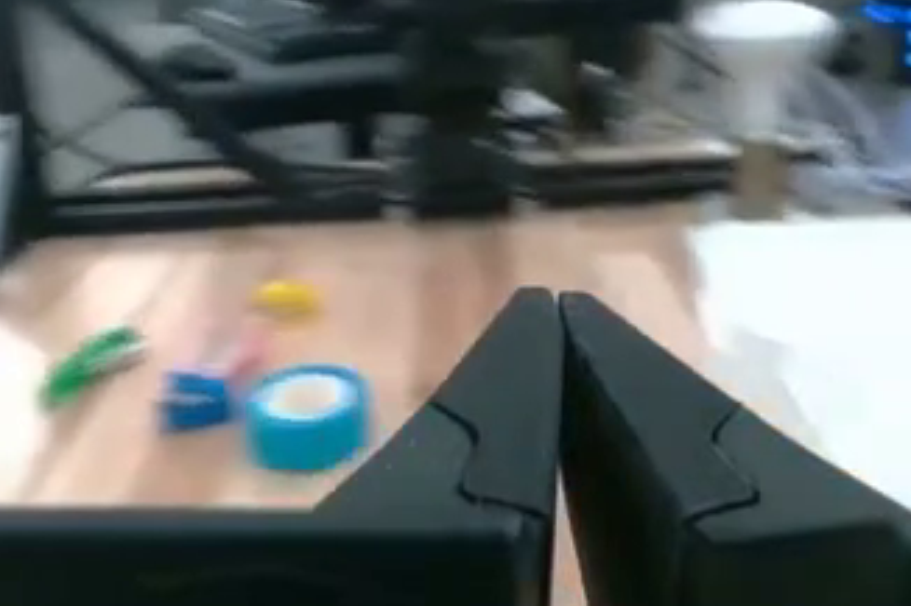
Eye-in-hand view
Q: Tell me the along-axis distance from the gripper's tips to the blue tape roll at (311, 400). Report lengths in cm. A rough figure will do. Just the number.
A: 31
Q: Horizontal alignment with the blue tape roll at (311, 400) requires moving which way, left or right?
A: left
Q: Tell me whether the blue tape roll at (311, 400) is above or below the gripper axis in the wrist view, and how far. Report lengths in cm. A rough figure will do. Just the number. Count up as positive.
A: -22
